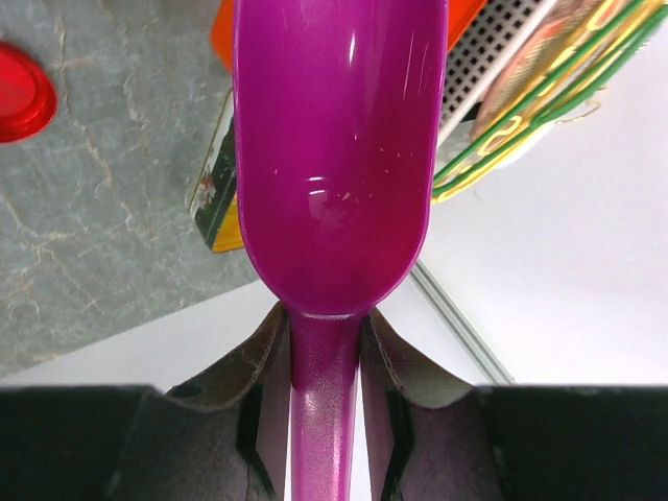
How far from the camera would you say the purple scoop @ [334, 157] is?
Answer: 12 centimeters
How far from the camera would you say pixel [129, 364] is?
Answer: 57 centimeters
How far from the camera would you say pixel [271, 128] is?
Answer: 12 centimeters
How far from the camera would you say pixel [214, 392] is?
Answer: 7 centimeters
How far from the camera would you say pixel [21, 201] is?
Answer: 31 centimeters
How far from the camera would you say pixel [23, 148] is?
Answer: 28 centimeters
